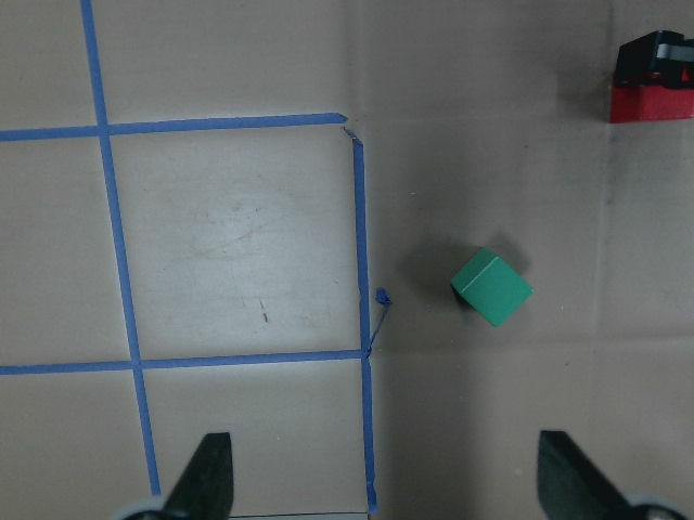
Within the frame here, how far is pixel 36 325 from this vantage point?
51.4 cm

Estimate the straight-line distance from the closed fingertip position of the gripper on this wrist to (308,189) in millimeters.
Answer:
355

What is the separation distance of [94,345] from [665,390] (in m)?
0.604

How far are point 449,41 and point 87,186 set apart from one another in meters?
0.368

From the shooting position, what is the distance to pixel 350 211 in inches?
19.40

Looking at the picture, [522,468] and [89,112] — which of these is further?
[522,468]

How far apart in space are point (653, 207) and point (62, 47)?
0.580 m

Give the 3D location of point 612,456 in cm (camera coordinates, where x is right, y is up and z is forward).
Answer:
(29.0, -21.5, 55.4)

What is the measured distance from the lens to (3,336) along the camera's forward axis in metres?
0.516

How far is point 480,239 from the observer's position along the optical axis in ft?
1.641

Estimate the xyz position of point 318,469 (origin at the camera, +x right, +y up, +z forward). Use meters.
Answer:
(-0.035, -0.229, 0.554)

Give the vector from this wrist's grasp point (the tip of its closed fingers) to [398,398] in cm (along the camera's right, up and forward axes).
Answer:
(3.9, -8.8, 37.6)

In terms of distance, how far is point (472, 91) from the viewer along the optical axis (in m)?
0.469

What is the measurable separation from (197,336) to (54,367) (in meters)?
0.156

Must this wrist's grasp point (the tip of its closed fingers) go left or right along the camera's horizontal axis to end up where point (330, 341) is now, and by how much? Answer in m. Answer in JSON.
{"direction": "left", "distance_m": 0.033}

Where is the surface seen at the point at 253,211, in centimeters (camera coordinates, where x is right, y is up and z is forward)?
(-9.4, 4.9, 49.2)

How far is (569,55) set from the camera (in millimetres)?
463

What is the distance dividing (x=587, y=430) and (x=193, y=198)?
0.481m

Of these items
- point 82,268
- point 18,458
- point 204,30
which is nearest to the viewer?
point 204,30

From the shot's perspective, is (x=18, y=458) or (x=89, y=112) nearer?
(x=89, y=112)

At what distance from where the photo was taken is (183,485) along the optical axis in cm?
11.6

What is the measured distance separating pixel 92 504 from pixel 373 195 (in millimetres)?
463

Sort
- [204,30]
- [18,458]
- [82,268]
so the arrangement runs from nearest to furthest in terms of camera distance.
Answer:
[204,30] < [82,268] < [18,458]

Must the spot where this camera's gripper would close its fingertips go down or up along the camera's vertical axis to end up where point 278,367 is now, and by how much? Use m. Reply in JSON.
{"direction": "down", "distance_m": 0.053}

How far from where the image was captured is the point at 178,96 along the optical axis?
1.534ft

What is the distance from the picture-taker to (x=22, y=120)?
47.0 centimetres

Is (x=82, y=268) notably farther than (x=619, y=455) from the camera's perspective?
No
